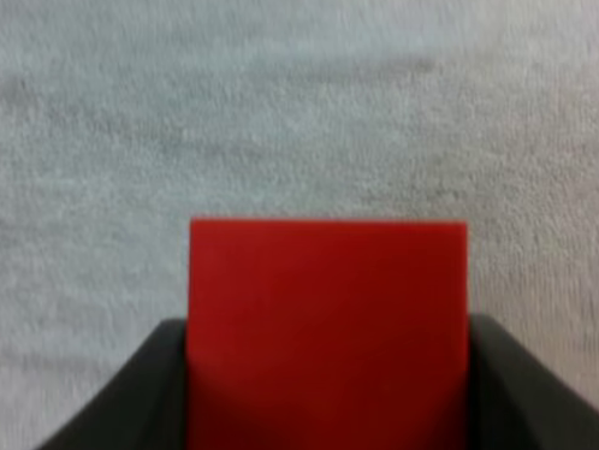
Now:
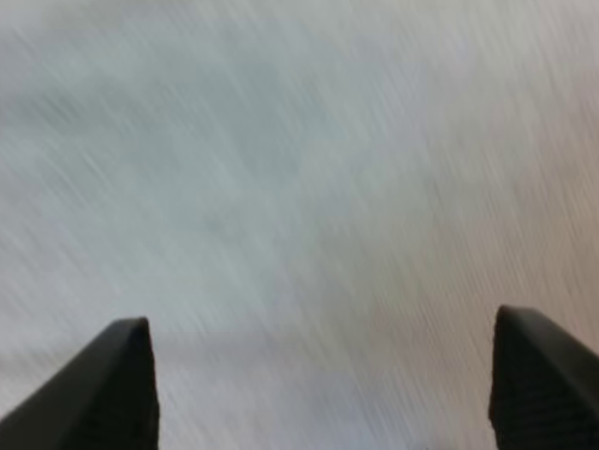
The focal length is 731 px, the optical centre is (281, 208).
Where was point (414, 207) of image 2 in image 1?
[565, 312]
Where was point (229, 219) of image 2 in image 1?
hidden
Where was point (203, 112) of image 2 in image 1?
[373, 170]
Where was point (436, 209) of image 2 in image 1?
[586, 319]
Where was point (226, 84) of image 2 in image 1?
[400, 147]
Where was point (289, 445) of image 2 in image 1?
out of view
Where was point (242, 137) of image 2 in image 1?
[406, 204]
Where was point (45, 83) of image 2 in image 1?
[220, 106]
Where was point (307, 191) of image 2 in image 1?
hidden
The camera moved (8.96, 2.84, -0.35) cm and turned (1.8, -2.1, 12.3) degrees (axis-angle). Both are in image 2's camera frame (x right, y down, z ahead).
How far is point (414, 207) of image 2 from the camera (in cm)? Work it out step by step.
In image 1: (565, 312)
Lens distortion: small
Corrected for the turn = (565, 312) rotated by (-1.8, 2.1, -12.3) degrees = (616, 270)
Parallax in x = 616 - 414 = 202 px
Pixels from centre = 616 - 281 = 335 px
Depth = (focal length * move right - pixels from centre * move ahead) / parallax = (731 * 8.96 - 335 * (-0.35)) / 202 = (6549.76 - (-117.25)) / 202 = 6667.01 / 202 = 33.0 cm
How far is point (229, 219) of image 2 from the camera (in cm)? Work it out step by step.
In image 1: hidden, so can't triangulate
Estimated depth ~ 34.1 cm
